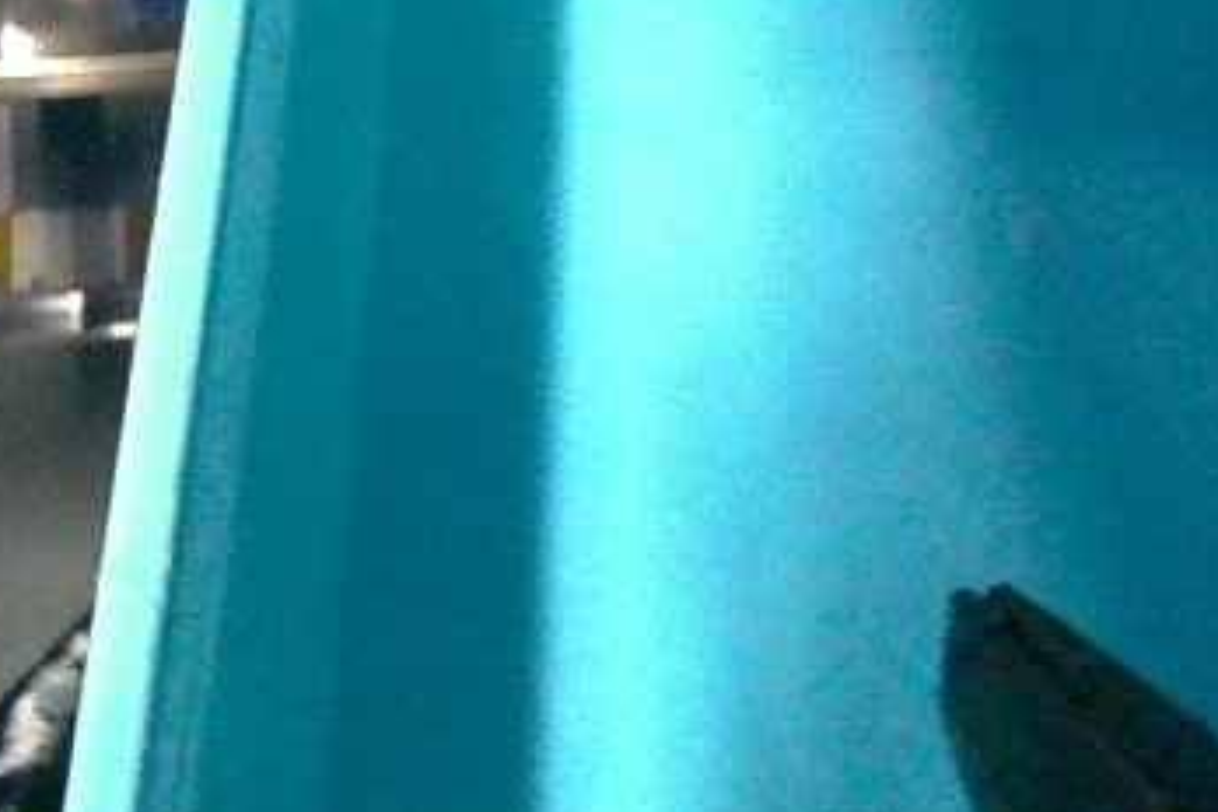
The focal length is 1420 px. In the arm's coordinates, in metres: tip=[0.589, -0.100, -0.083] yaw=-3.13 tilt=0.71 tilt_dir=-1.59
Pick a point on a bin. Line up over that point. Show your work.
Bin: at (852, 71)
Where the gripper would land: (478, 618)
Gap right in the image ~ 0.057 m
Gap up in the image ~ 0.076 m
Image right, in the arm's axes = (cos(yaw), sin(yaw)) = (cos(-3.13), sin(-3.13)) = (-1.000, -0.012)
Image up, in the arm's axes = (-sin(yaw), cos(yaw)) = (0.012, -1.000)
Move = gap right * image right + gap up * image up = 0.057 * (-1.000, -0.012) + 0.076 * (0.012, -1.000) = (-0.056, -0.077) m
Target = tip + move = (0.589, -0.100) + (-0.056, -0.077) = (0.533, -0.177) m
Distance to move = sqrt((-0.056)**2 + (-0.077)**2) = 0.095 m
Lined up to begin with (within 0.02 m)? 0.095 >= 0.02, so no
